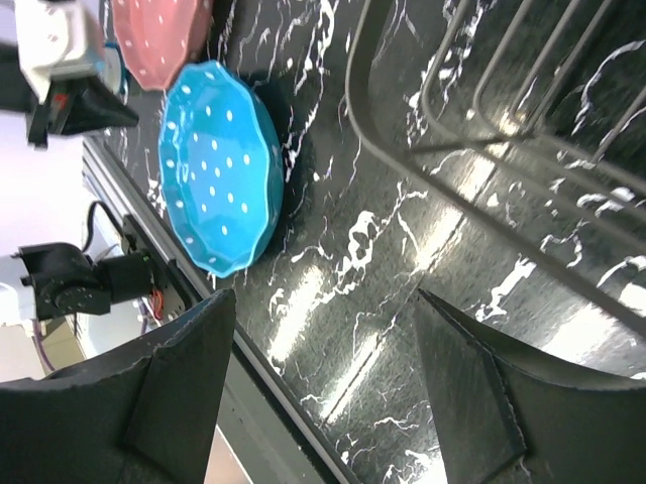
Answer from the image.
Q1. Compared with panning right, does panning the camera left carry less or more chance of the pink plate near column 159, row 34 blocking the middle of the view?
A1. more

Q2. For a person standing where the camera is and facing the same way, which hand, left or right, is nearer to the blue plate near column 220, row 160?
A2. left

